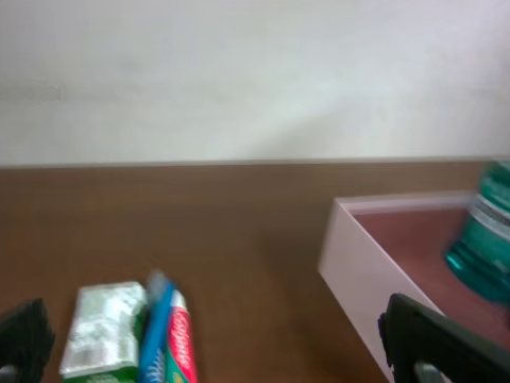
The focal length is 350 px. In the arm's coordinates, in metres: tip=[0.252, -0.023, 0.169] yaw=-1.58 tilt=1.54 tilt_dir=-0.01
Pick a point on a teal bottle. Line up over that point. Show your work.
Teal bottle: pixel (496, 254)
Going straight down, the gripper lands: below the picture
Offset right in the picture ≈ 0.280 m
Offset up in the picture ≈ 0.203 m
Picture right, in the arm's axes = (cos(yaw), sin(yaw)) = (cos(-1.58), sin(-1.58)) = (-0.009, -1.000)
Picture up, in the arm's axes = (-sin(yaw), cos(yaw)) = (1.000, -0.009)
Move = offset right * picture right + offset up * picture up = 0.280 * (-0.009, -1.000) + 0.203 * (1.000, -0.009) = (0.200, -0.282) m
New position = tip + move = (0.252, -0.023) + (0.200, -0.282) = (0.452, -0.305) m
Length of the move = sqrt(0.200^2 + (-0.282)^2) = 0.346 m
Lined up before moving (within 0.02 m)? 0.346 >= 0.02, so no
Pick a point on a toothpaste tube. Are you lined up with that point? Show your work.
Toothpaste tube: pixel (180, 363)
Going straight down, the gripper lands: below the picture
Offset right in the picture ≈ -0.022 m
Offset up in the picture ≈ 0.098 m
Picture right, in the arm's axes = (cos(yaw), sin(yaw)) = (cos(-1.58), sin(-1.58)) = (-0.009, -1.000)
Picture up, in the arm's axes = (-sin(yaw), cos(yaw)) = (1.000, -0.009)
Move = offset right * picture right + offset up * picture up = -0.022 * (-0.009, -1.000) + 0.098 * (1.000, -0.009) = (0.098, 0.021) m
New position = tip + move = (0.252, -0.023) + (0.098, 0.021) = (0.350, -0.002) m
Length of the move = sqrt(0.098^2 + 0.021^2) = 0.100 m
Lined up (within 0.02 m)? 0.100 >= 0.02, so no
